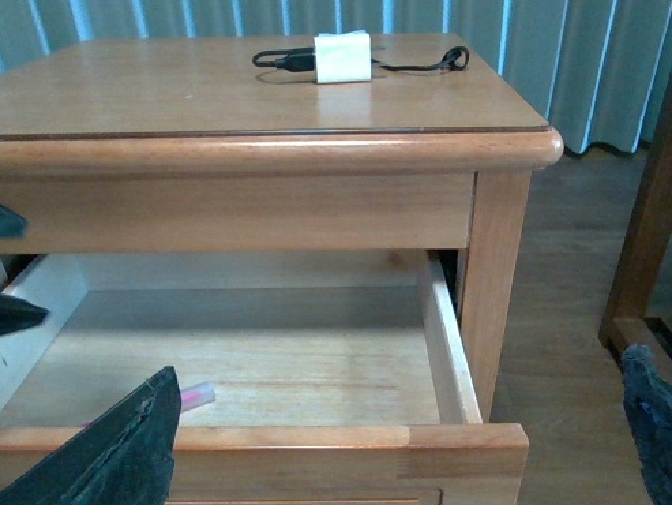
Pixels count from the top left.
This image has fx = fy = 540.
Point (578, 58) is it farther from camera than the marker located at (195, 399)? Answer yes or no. Yes.
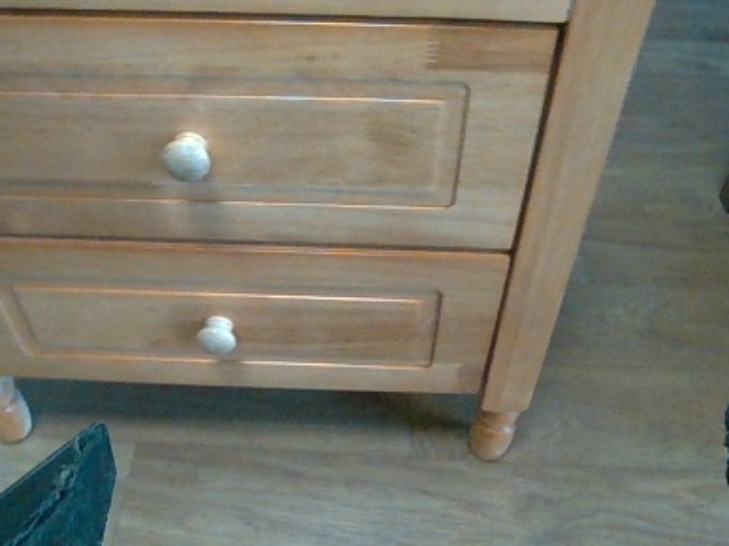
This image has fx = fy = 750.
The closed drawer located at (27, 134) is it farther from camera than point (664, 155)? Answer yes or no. No.
